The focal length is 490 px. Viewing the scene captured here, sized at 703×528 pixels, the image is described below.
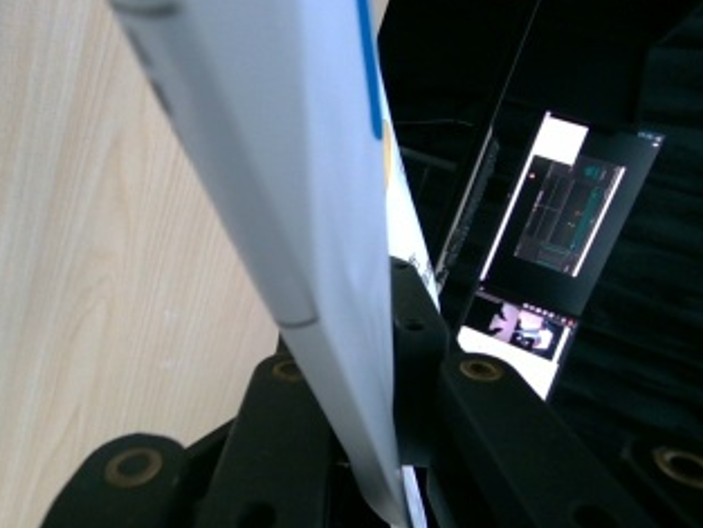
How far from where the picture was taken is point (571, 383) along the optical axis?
81.40 inches

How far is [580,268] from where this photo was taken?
153.1 centimetres

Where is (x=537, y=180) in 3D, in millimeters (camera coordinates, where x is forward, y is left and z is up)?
(1489, -549, 247)

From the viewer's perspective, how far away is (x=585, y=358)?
2.024 metres

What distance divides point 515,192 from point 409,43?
1.896 ft

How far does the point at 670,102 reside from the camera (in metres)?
1.714

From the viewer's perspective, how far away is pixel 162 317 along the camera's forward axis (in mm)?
324

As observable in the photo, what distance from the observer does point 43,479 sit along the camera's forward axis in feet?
0.875

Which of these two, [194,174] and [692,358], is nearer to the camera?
[194,174]

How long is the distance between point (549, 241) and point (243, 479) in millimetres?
1598

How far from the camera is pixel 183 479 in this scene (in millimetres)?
54

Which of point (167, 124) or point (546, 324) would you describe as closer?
point (167, 124)

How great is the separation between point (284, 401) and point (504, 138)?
1522 mm

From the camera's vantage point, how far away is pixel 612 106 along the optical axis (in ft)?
4.536

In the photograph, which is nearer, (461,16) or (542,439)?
(542,439)

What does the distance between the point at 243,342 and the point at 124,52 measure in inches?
12.86

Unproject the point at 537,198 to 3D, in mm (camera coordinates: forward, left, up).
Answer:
(1502, -554, 195)

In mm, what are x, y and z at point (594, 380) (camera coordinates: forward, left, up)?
(2041, -974, -472)

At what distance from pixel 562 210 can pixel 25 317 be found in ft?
4.954

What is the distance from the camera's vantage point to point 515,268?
157.6 centimetres

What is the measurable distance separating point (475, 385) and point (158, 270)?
0.269m

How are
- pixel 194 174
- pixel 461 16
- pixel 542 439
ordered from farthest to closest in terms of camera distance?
pixel 461 16, pixel 194 174, pixel 542 439

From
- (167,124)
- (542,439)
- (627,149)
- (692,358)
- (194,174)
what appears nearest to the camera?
(542,439)
